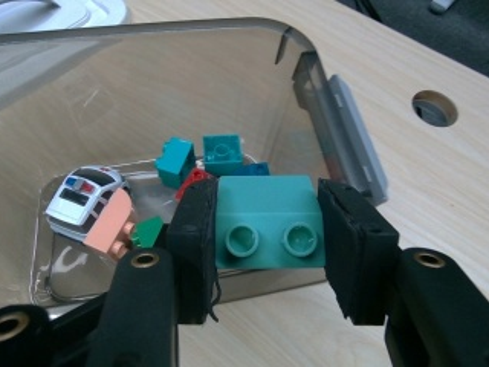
### When the teal block at pixel (268, 211) is pulled away from the white police car, which side of the teal block at pixel (268, 211) goes last, left or right?
[1] left
[2] right
[1] left

### If the teal block at pixel (268, 211) is struck on the side facing toward the blue block at pixel (176, 164), which way does it get knocked from the camera's view, right or left?
[1] right
[2] left
[1] right

### Which of the blue block at pixel (176, 164) or the white police car does not have the other one to its right, from the camera's view?
[1] the white police car
[2] the blue block
[2] the blue block

### Suppose the teal block at pixel (268, 211) were placed in the white police car's spot. Would it appear larger in the camera image than it does now?
[1] yes
[2] no
[2] no

